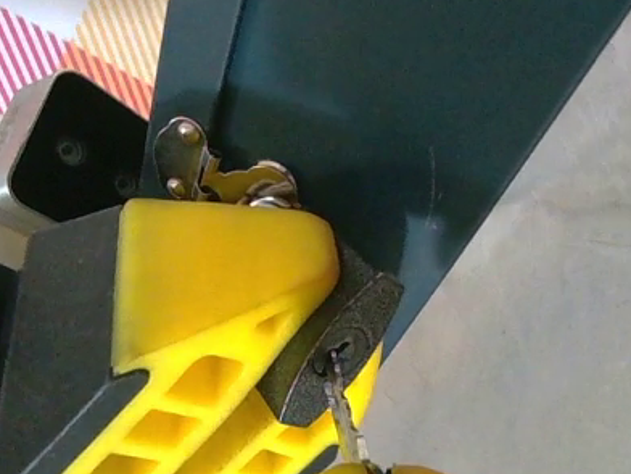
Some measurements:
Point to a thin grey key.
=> (345, 424)
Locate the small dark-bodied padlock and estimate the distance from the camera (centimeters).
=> (332, 340), 11 centimetres
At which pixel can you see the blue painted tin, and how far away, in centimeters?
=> (425, 54), 11 centimetres
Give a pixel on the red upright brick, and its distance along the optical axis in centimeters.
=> Not in view
